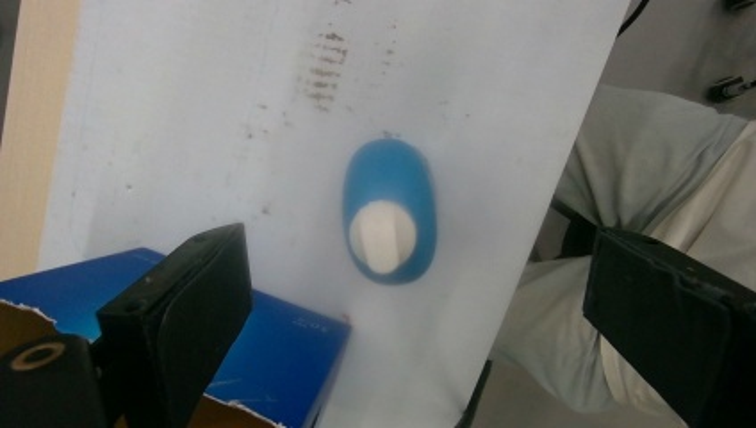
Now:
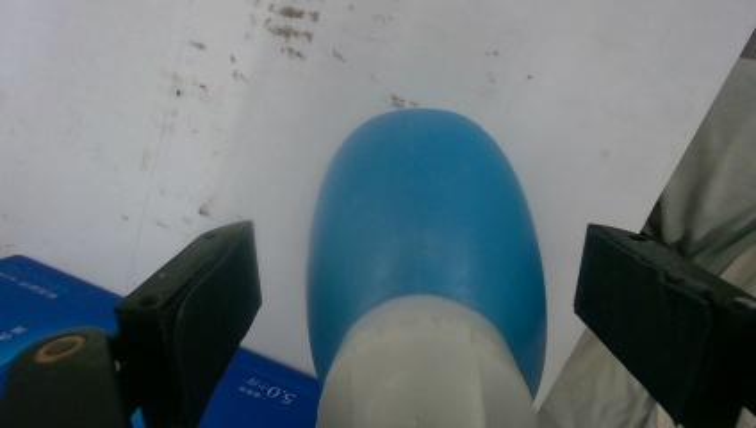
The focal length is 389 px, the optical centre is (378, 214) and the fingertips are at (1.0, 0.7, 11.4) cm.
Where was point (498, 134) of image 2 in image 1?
[450, 151]
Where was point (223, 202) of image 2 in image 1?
[278, 205]
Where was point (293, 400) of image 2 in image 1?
[328, 330]
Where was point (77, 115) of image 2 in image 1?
[185, 153]
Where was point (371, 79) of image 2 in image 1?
[370, 122]
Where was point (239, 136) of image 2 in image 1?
[288, 161]
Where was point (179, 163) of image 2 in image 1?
[249, 180]
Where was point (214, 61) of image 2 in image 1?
[272, 116]
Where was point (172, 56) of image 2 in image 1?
[246, 114]
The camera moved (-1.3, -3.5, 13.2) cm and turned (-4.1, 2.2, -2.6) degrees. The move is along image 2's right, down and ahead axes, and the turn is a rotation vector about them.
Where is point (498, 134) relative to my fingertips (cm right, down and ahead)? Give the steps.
Match in image 1: (450, 151)
Lens distortion: small
Corrected for the turn = (450, 151) rotated by (4.1, -2.2, 2.6) degrees = (439, 126)
Shift in x = 439 - 498 = -59 px
Pixels from centre = 439 - 378 = 61 px
Depth = (focal length * move right - pixels from centre * move ahead) / shift = (389 * (-1.3) - 61 * 13.2) / (-59) = (-505.7 - 805.2) / (-59) = -1310.9 / (-59) = 22.2 cm
Right of the camera = (x - centre x) * depth / focal length = (498 - 378) * 22.2 / 389 = 6.8 cm
Down from the camera = (y - centre y) * depth / focal length = (134 - 214) * 22.2 / 389 = -4.6 cm
From the fingertips = (right, down, depth) - fingertips = (6.8, -4.6, 22.2) - (1.0, 0.7, 11.4) = (5.8, -5.3, 10.8) cm
Between the fingers? no
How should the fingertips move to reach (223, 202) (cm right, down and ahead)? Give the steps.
Match in image 1: (278, 205)
Lens distortion: small
Corrected for the turn = (278, 205) rotated by (4.1, -2.2, 2.6) degrees = (263, 172)
Shift in x = 263 - 223 = 40 px
Pixels from centre = 263 - 378 = -115 px
Depth = (focal length * move right - pixels from centre * move ahead) / shift = (389 * (-1.3) - (-115) * 13.2) / 40 = (-505.7 - (-1518)) / 40 = 1012.3 / 40 = 25.3 cm
Right of the camera = (x - centre x) * depth / focal length = (223 - 378) * 25.3 / 389 = -10.1 cm
Down from the camera = (y - centre y) * depth / focal length = (202 - 214) * 25.3 / 389 = -0.8 cm
From the fingertips = (right, down, depth) - fingertips = (-10.1, -0.8, 25.3) - (1.0, 0.7, 11.4) = (-11.1, -1.5, 13.9) cm
Between the fingers? no
